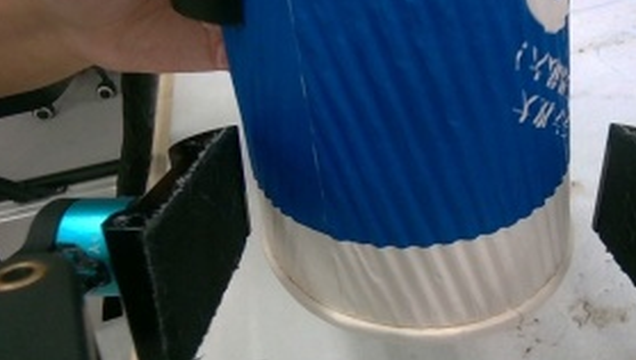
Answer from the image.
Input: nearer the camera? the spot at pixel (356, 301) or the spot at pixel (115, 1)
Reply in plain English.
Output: It looks like the spot at pixel (356, 301) is nearer.
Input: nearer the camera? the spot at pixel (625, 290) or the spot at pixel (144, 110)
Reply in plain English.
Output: It looks like the spot at pixel (625, 290) is nearer.
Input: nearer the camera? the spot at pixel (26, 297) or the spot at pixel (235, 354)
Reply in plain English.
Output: It looks like the spot at pixel (26, 297) is nearer.
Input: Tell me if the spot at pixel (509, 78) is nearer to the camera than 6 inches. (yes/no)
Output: yes
